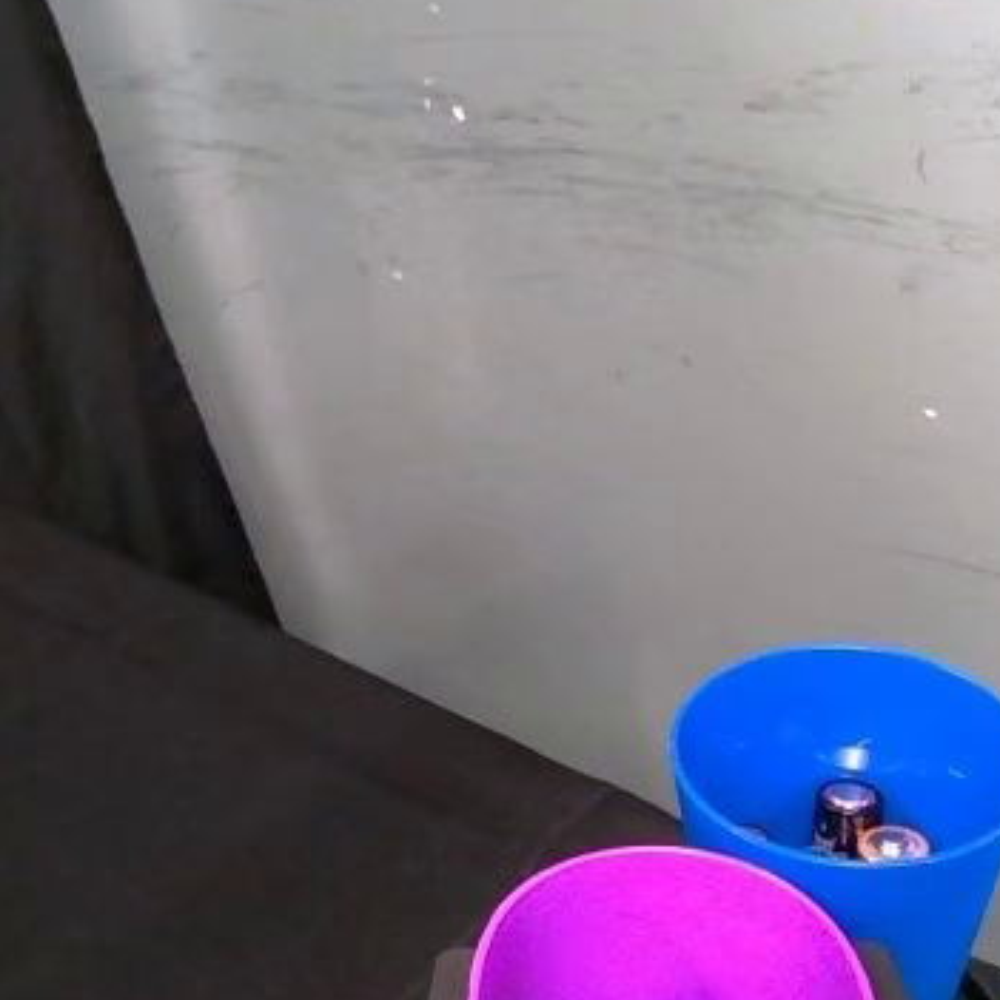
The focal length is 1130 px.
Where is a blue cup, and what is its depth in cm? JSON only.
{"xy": [796, 719], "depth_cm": 24.2}
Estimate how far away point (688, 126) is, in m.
0.610
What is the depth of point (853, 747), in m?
0.246
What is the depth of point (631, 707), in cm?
90.9
